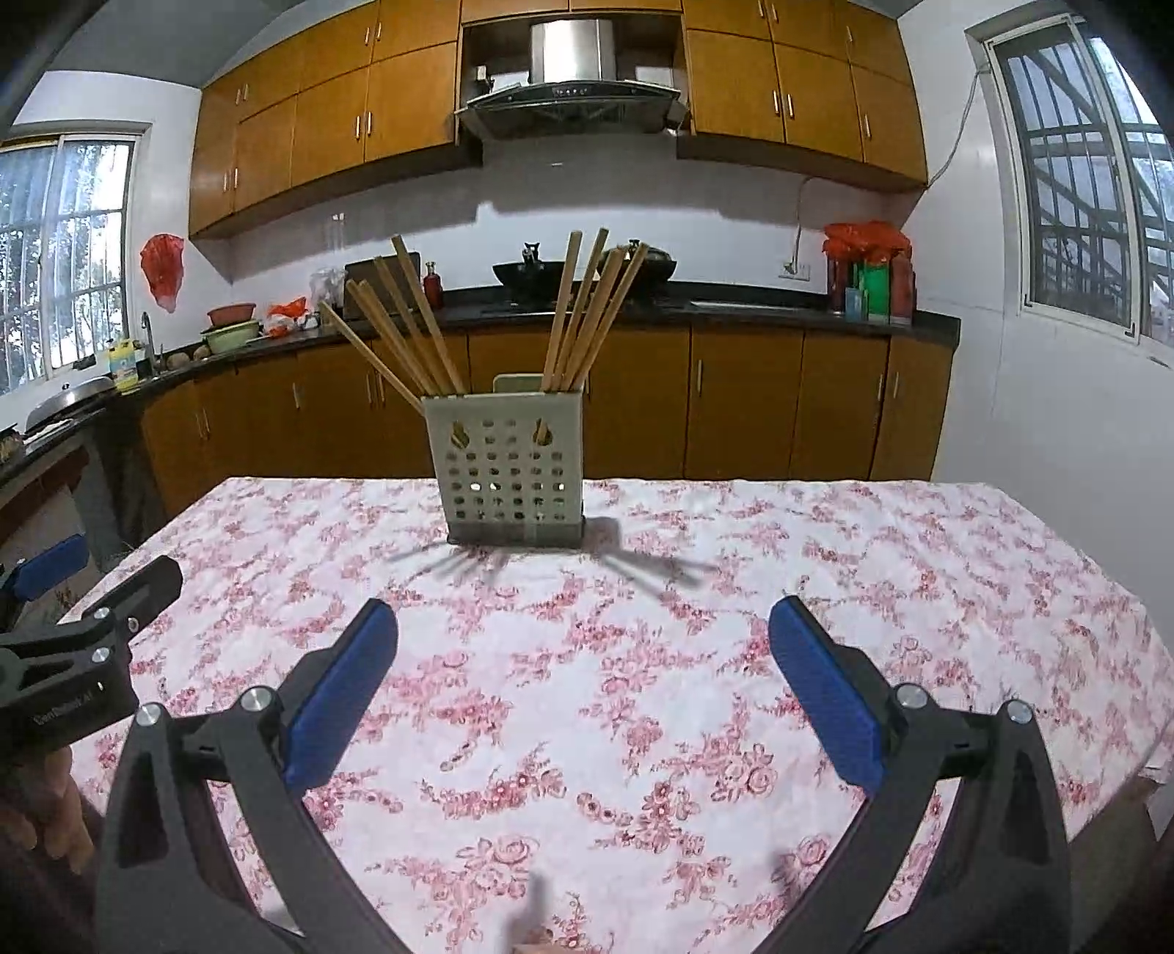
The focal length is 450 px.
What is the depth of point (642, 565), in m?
0.38
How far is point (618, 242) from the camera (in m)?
1.81
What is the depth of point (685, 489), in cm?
50.8
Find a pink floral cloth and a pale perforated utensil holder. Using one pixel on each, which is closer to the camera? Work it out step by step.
Pink floral cloth: pixel (585, 753), depth: about 21.4 cm
Pale perforated utensil holder: pixel (507, 488), depth: about 38.8 cm
Comparison: 21.4 < 38.8
Closer to the camera: pink floral cloth
